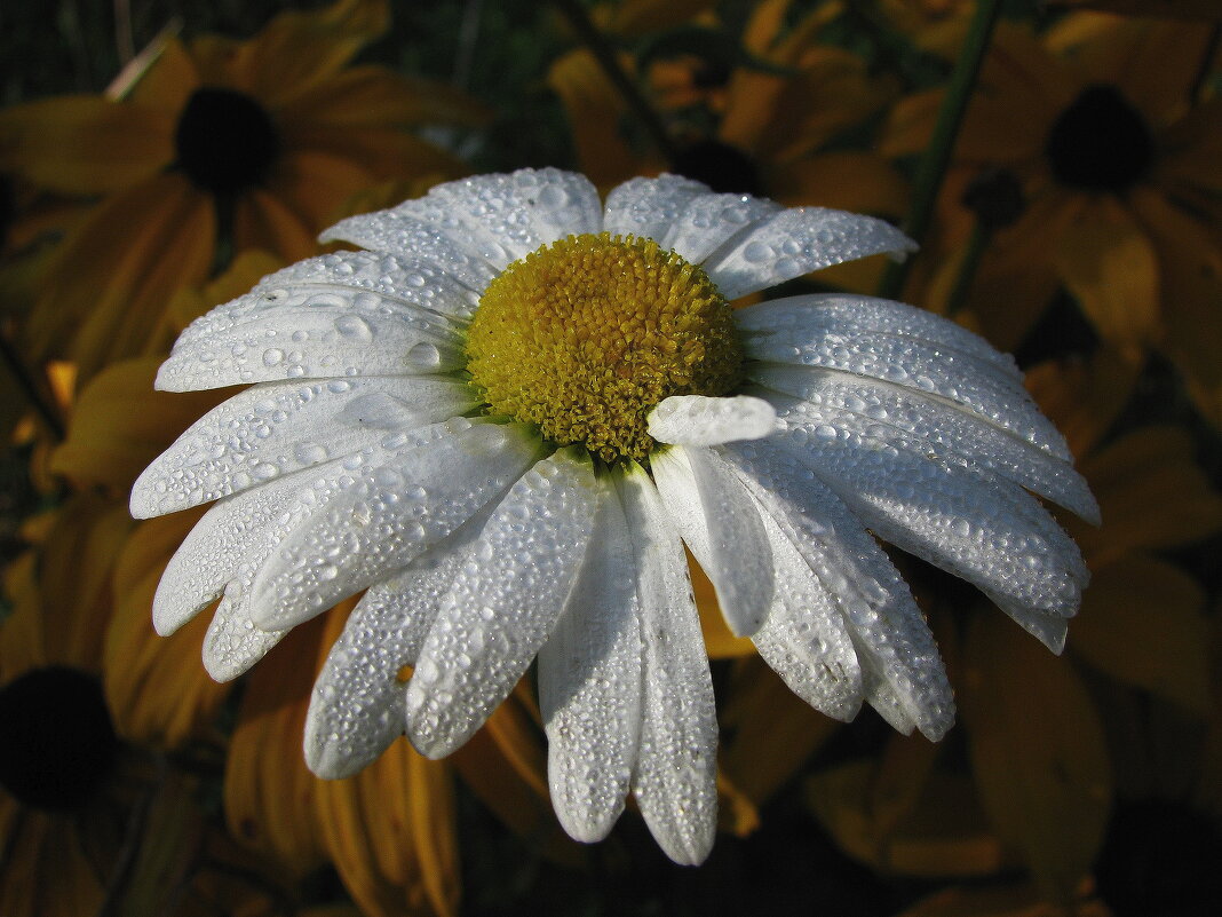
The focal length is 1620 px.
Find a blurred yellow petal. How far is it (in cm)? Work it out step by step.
Position in the image: (1036, 753)
Opposite edges: (993, 614), (1072, 898)
Apparent size = √((1072 - 993)² + (898 - 614)²) = 295 px
True size ≈ 2.8 cm
Distance = focal length × true size / apparent size = 1620 × 2.8 / 295 = 15.4 cm
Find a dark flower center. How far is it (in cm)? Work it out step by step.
Position in the image: (225, 141)
Opposite edges: (192, 93), (255, 183)
Apparent size = √((255 - 192)² + (183 - 93)²) = 110 px
True size ≈ 1.3 cm
Distance = focal length × true size / apparent size = 1620 × 1.3 / 110 = 19.1 cm
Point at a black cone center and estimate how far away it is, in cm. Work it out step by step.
Position in the image: (1100, 142)
Opposite edges: (1047, 141), (1152, 143)
Apparent size = √((1152 - 1047)² + (143 - 141)²) = 105 px
True size ≈ 1.2 cm
Distance = focal length × true size / apparent size = 1620 × 1.2 / 105 = 18.5 cm
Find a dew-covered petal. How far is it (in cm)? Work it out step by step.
Position in the image: (671, 685)
Opposite edges: (642, 468), (689, 861)
Apparent size = √((689 - 642)² + (861 - 468)²) = 396 px
True size ≈ 2.7 cm
Distance = focal length × true size / apparent size = 1620 × 2.7 / 396 = 11.0 cm
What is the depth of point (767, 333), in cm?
12.9
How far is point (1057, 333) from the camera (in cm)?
22.3
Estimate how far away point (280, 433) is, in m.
0.117
